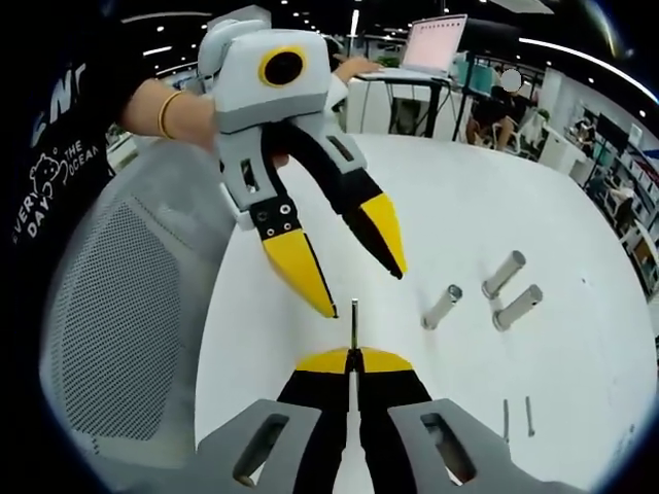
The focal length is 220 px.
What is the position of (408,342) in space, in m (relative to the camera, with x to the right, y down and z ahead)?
(0.059, 0.084, 0.181)

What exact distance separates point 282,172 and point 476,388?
42.0cm

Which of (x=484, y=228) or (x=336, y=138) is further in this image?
(x=484, y=228)

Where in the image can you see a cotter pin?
[354, 322]

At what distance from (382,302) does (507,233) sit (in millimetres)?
242

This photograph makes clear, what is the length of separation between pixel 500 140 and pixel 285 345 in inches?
93.21

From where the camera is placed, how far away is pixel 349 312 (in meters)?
0.20

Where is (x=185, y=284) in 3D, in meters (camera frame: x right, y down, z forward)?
(-0.209, 0.045, 0.230)

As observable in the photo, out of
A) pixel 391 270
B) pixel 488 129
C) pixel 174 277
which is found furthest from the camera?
pixel 488 129

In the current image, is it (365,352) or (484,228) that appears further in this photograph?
(484,228)

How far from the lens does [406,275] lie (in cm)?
22.8

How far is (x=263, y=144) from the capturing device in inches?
4.59

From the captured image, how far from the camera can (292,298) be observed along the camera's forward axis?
0.688 feet

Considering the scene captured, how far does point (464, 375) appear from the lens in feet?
0.51

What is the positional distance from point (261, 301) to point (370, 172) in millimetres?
277

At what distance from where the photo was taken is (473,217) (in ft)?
0.96

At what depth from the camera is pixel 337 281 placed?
22.4 cm

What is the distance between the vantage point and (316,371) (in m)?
0.08
